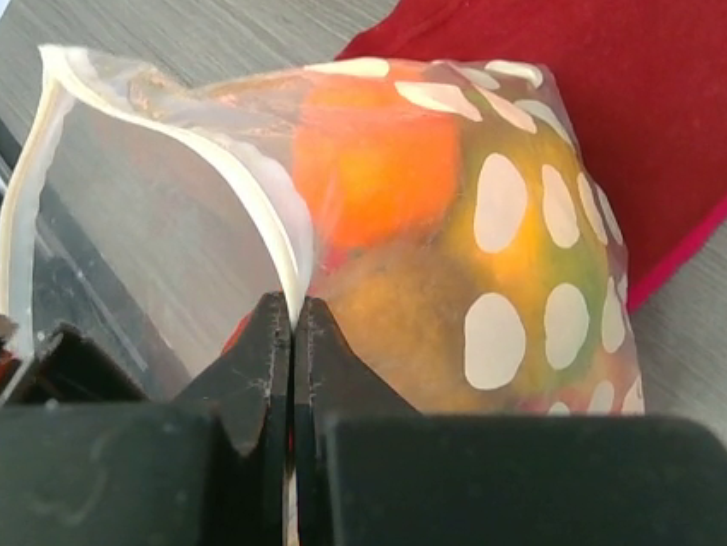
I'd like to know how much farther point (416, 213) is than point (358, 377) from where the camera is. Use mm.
81
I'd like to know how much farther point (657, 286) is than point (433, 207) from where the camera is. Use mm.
167
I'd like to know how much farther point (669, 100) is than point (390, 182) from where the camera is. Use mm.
151
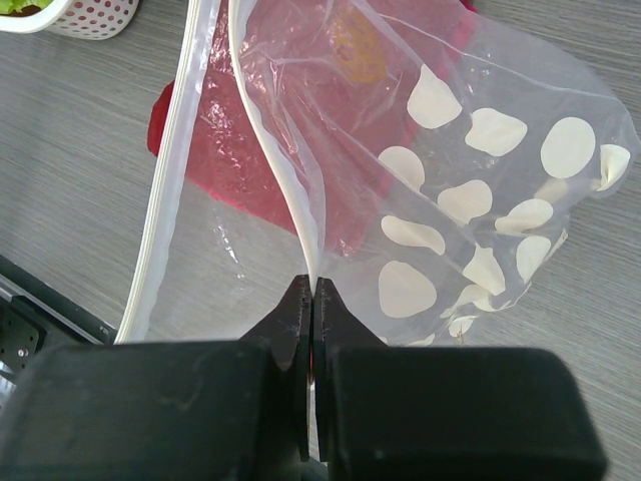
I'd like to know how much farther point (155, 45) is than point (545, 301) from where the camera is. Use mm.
101
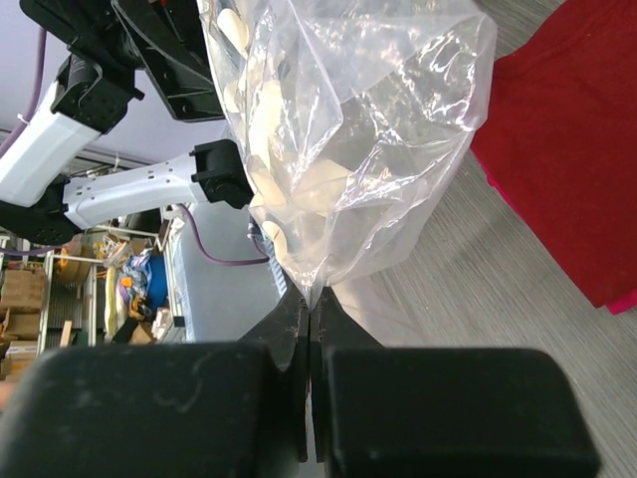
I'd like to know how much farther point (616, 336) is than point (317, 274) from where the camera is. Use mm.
150
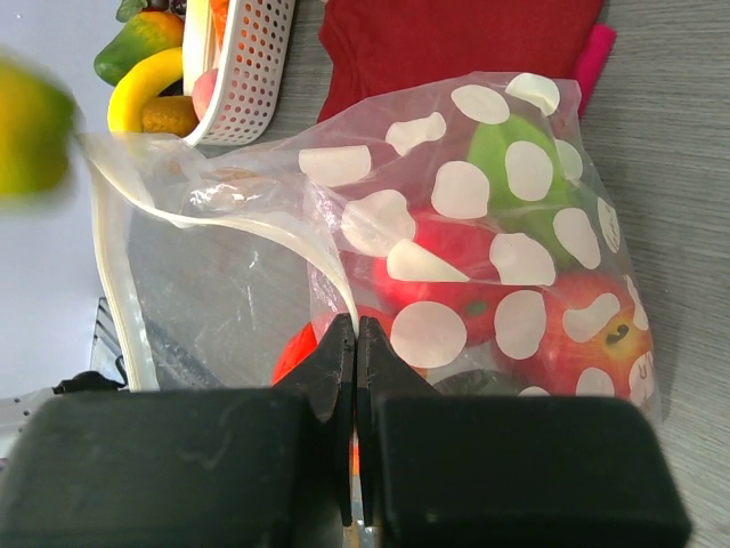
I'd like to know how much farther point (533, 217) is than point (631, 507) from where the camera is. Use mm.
169
